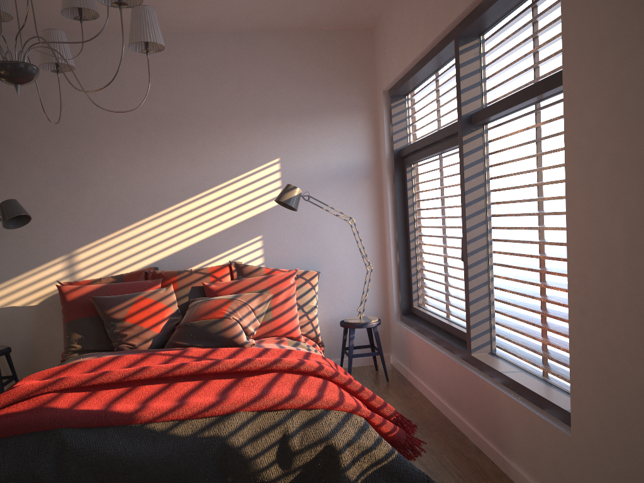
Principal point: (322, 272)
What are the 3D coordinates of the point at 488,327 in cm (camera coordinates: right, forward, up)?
(98, 328, -32)

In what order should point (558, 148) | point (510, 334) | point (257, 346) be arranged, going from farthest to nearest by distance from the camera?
1. point (257, 346)
2. point (510, 334)
3. point (558, 148)

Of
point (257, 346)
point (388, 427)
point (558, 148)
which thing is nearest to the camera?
point (558, 148)

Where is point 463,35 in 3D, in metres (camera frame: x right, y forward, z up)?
(0.79, 3.11, 1.32)

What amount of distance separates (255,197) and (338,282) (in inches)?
40.6

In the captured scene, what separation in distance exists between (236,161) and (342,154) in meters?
0.91

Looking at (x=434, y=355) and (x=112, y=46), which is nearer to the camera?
(x=434, y=355)

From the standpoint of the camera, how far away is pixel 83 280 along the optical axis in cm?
440

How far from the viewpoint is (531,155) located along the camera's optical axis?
2.66 metres

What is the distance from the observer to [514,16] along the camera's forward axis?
272 centimetres

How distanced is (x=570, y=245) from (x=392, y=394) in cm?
232

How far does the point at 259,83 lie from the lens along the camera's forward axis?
15.3ft

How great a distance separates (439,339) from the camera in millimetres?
3811

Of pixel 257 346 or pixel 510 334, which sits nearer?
pixel 510 334

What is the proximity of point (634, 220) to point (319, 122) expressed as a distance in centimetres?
336

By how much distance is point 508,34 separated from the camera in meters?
2.79

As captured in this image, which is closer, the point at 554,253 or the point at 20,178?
the point at 554,253

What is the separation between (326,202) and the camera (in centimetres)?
482

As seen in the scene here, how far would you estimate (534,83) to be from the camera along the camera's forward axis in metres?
2.46

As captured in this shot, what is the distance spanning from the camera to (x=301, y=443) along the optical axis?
8.34ft

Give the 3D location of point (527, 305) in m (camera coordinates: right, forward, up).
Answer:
(1.04, 2.82, -0.17)

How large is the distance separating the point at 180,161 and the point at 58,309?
1.59 m

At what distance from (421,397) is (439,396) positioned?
0.92 ft
